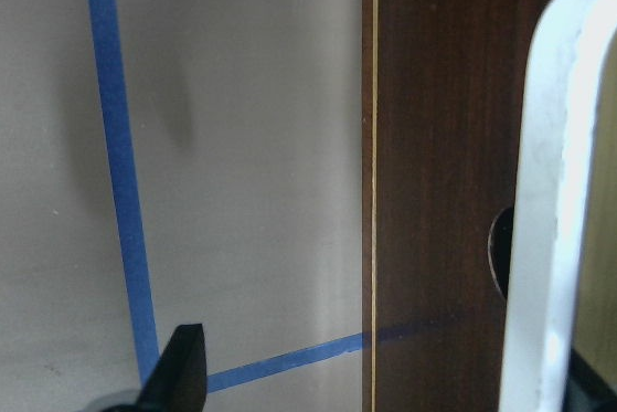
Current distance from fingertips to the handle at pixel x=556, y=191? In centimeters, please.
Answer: About 8 centimeters straight-line.
